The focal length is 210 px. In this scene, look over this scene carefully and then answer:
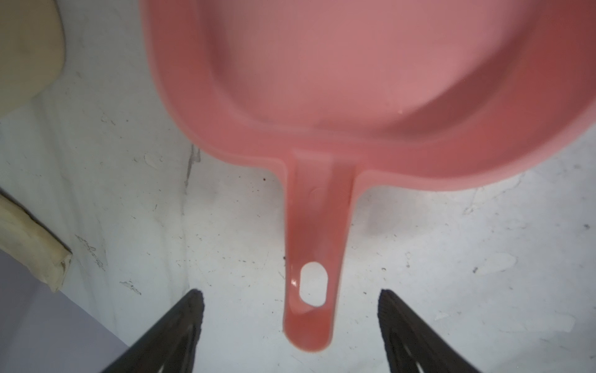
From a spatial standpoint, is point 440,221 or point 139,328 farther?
point 139,328

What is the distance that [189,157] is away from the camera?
0.432 ft

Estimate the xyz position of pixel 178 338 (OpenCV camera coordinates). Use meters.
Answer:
(-0.041, 0.052, 0.075)

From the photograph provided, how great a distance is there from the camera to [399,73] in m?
0.083

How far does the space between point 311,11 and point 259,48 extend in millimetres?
26

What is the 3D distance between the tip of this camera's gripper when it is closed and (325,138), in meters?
0.074

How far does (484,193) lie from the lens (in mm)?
93

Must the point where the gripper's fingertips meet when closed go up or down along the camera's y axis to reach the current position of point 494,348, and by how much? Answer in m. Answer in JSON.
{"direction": "down", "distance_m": 0.042}

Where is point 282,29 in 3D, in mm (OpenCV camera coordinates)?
(-4, -61, 88)

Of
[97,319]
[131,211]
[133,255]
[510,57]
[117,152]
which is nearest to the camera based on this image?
[510,57]

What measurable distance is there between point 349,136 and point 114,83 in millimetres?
140

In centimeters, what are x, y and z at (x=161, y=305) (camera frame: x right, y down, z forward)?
(-14.6, 12.7, 23.5)

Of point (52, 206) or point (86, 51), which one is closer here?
point (86, 51)

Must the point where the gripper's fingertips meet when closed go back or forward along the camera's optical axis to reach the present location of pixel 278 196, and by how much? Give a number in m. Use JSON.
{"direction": "forward", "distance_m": 0.031}

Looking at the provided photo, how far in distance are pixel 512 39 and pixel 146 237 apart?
0.249 m

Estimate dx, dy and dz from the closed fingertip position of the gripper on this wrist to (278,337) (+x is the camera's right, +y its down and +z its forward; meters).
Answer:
(-0.011, 0.080, 0.098)

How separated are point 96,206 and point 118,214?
2.5cm

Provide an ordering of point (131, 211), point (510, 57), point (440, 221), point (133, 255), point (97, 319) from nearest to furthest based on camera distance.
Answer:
1. point (510, 57)
2. point (440, 221)
3. point (131, 211)
4. point (133, 255)
5. point (97, 319)

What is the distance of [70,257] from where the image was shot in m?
0.247

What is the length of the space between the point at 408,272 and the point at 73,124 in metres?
0.242

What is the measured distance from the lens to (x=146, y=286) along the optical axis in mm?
226

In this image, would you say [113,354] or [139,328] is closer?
[139,328]

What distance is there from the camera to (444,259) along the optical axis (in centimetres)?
11.2

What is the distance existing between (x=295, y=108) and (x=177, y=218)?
0.123 meters

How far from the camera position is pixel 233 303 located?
190 mm

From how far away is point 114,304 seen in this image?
0.274 meters

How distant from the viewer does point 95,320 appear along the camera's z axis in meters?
0.339
